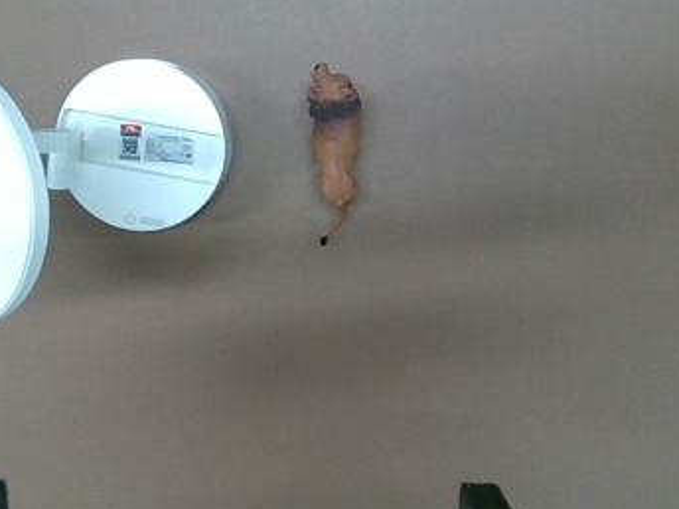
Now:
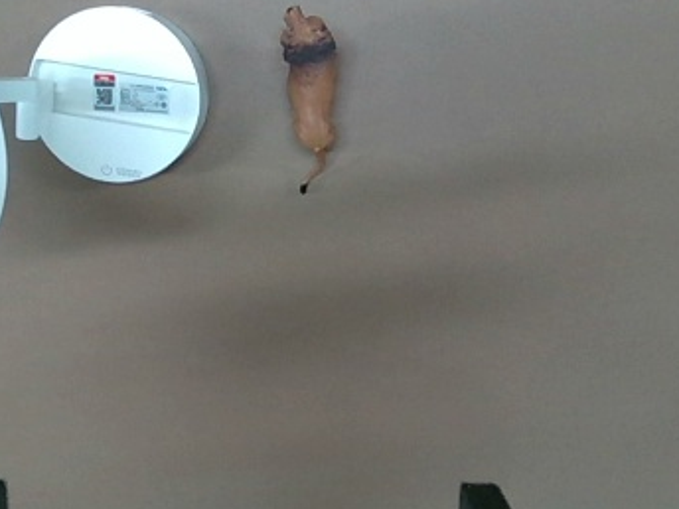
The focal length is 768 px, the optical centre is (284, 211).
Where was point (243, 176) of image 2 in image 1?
[264, 227]
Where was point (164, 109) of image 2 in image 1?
[189, 160]
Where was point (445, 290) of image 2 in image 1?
[462, 345]
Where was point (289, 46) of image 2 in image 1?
[315, 102]
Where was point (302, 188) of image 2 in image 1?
[323, 240]
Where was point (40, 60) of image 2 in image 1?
[68, 109]
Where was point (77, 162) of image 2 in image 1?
[102, 211]
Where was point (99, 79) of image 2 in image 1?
[125, 129]
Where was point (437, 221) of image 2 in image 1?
[455, 276]
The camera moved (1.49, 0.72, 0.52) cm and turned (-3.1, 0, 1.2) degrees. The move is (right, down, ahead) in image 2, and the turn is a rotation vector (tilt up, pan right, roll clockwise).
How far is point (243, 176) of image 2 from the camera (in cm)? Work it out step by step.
Same point in image 1: (264, 227)
Lens distortion: small
Without the rotation = (264, 227) rotated by (3.1, 0, -1.2) degrees = (264, 186)
Parallax in x = 264 - 243 = 21 px
Pixels from centre = 264 - 284 = -20 px
Depth = (focal length * move right - pixels from centre * move ahead) / parallax = (768 * 1.49 - (-20) * 0.52) / 21 = (1144.32 - (-10.4)) / 21 = 1154.72 / 21 = 55.0 cm
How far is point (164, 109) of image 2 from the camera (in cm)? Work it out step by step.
Same point in image 1: (189, 160)
Lens distortion: small
Without the rotation = (189, 160) rotated by (3.1, 0, -1.2) degrees = (187, 120)
Parallax in x = 187 - 164 = 23 px
Pixels from centre = 187 - 284 = -97 px
Depth = (focal length * move right - pixels from centre * move ahead) / parallax = (768 * 1.49 - (-97) * 0.52) / 23 = (1144.32 - (-50.44)) / 23 = 1194.76 / 23 = 51.9 cm
